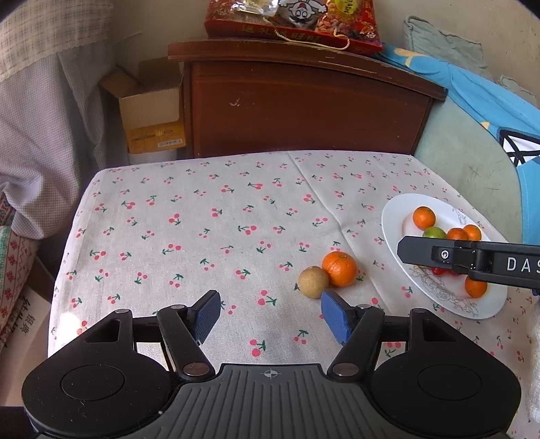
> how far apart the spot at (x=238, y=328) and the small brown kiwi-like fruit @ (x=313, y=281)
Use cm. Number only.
6.9
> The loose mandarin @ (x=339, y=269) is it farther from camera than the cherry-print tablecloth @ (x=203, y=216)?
no
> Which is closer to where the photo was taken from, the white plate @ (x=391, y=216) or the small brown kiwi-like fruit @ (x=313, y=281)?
small brown kiwi-like fruit
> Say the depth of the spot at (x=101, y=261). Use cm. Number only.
20.3
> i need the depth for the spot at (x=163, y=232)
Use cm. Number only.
24.1
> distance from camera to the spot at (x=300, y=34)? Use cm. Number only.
44.7
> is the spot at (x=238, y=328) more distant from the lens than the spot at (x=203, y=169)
no
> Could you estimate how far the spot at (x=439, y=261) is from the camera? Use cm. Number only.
13.2
